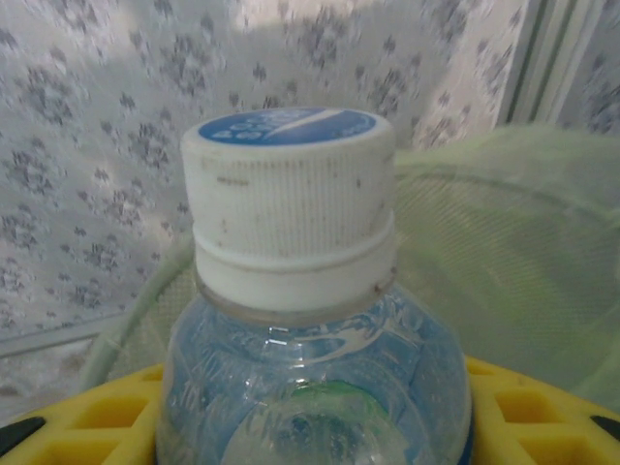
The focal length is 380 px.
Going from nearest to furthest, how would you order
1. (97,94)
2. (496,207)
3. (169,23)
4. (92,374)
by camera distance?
1. (92,374)
2. (496,207)
3. (169,23)
4. (97,94)

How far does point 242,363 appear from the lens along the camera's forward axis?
66 mm

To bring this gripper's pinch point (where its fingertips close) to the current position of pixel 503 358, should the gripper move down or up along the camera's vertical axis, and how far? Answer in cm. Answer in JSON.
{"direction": "down", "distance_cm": 5.2}

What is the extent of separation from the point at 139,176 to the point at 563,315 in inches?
14.49

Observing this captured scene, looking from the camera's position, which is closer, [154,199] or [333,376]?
[333,376]

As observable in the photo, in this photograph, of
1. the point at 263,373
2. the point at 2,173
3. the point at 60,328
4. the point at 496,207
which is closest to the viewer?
the point at 263,373

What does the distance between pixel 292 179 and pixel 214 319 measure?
0.110ft

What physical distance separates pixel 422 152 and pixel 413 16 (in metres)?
0.18

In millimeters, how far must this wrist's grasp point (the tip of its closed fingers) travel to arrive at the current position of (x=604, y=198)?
156

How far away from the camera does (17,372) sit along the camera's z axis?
1.546 feet

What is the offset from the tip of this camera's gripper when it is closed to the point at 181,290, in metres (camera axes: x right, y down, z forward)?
(-0.063, -0.008, 0.086)

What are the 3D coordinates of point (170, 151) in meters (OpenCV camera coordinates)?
(-0.136, -0.078, 0.363)

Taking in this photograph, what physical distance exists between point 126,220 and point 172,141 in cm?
11.7

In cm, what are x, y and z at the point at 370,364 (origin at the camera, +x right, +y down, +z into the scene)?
(1.1, 2.4, 6.8)

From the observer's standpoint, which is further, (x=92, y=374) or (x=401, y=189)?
(x=401, y=189)

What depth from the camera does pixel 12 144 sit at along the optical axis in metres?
0.33

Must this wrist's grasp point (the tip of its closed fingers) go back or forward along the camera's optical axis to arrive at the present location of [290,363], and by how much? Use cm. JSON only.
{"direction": "back", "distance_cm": 2.7}

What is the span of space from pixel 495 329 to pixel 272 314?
0.23 meters

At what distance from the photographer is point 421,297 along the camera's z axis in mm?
269

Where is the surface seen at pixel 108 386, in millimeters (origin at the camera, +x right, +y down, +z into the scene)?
(-41, 31, 75)

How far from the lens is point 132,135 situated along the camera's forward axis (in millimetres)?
344

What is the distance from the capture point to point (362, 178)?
0.200 feet

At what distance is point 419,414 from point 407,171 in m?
0.15

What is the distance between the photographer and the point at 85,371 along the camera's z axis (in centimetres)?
15.0

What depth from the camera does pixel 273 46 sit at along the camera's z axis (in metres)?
0.31

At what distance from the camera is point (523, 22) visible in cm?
33.3

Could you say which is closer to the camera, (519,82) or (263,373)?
(263,373)
